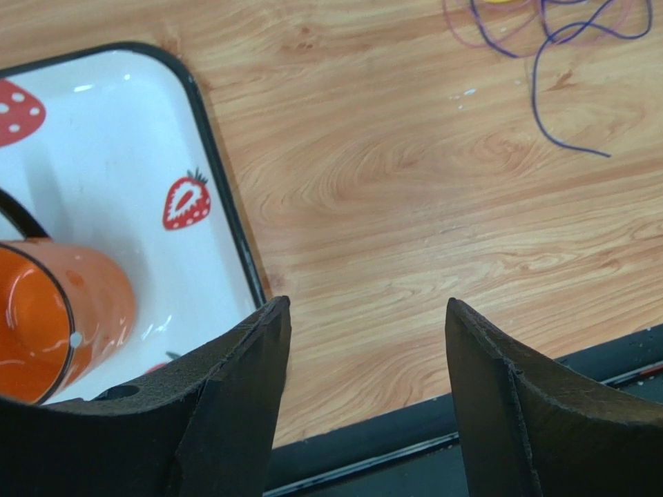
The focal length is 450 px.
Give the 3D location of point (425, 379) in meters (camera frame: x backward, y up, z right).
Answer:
(-0.325, -0.097, 0.069)

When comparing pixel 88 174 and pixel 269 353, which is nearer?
pixel 269 353

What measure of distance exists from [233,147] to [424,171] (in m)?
0.14

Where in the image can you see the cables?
[552,40]

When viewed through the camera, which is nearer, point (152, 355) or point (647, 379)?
point (152, 355)

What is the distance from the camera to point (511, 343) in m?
0.10

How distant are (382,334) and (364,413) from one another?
0.193 ft

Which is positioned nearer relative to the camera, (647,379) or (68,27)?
(68,27)

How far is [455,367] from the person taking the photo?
12.7 cm

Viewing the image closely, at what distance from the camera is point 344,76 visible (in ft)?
1.05

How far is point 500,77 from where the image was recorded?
323 mm

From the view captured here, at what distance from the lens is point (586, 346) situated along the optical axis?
12.97 inches

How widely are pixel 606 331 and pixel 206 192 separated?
1.033 ft

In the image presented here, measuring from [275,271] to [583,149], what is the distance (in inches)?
9.69

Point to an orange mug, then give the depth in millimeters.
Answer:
(16, 310), 301 millimeters

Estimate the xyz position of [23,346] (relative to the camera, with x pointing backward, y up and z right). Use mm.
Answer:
(-301, -63, -196)

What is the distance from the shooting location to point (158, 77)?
30.3cm

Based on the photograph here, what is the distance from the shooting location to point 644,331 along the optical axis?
0.34 m

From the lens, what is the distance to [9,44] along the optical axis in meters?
0.31

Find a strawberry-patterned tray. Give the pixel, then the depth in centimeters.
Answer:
[223, 197], 30.3 centimeters
